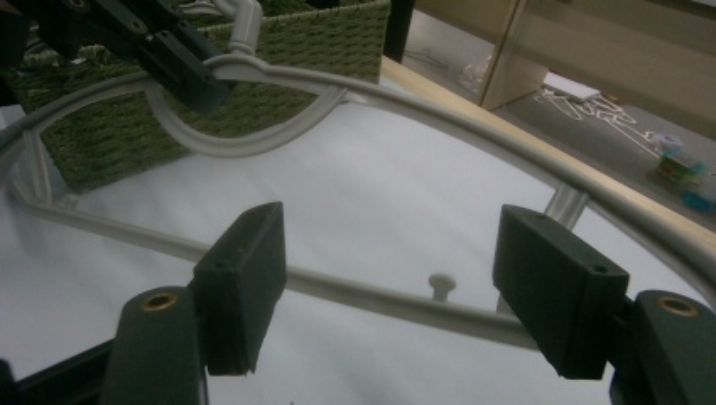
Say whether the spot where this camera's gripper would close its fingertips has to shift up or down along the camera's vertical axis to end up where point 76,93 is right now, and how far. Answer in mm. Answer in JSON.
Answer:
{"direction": "up", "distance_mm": 88}

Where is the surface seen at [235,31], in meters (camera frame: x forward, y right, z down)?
(0.201, -0.067, -0.094)

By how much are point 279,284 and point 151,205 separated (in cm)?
28.7

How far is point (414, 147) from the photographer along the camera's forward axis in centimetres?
42.9

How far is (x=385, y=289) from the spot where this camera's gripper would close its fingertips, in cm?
17.1

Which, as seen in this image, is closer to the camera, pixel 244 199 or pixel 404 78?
pixel 244 199

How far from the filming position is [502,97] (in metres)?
1.86

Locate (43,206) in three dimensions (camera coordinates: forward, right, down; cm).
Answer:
(31.2, -26.9, 0.4)

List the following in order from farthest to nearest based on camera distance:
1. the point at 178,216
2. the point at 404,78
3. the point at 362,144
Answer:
the point at 404,78 > the point at 362,144 > the point at 178,216

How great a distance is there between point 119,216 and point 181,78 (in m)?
0.19

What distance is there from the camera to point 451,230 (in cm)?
34.0

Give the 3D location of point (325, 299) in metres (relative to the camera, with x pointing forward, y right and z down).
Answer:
(0.269, -0.024, 0.071)

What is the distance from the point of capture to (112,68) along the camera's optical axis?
291mm

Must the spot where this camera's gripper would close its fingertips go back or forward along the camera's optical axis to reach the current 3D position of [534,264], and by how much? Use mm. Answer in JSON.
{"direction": "back", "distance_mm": 29}

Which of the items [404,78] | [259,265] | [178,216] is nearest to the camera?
[259,265]

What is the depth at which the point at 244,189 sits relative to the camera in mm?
351

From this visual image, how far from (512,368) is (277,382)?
15.8cm

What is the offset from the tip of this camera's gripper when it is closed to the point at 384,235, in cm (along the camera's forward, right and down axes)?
(21.5, 1.5, 2.3)

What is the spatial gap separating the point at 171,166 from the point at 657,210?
0.53 m

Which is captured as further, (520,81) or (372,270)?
(520,81)

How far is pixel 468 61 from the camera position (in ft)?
7.29

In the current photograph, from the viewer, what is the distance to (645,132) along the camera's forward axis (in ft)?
6.01

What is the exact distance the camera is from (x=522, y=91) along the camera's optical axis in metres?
1.95

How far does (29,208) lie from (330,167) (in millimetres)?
266

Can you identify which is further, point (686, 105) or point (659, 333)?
point (686, 105)

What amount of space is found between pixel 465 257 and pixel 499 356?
3.42 inches

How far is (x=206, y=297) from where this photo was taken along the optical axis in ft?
0.22
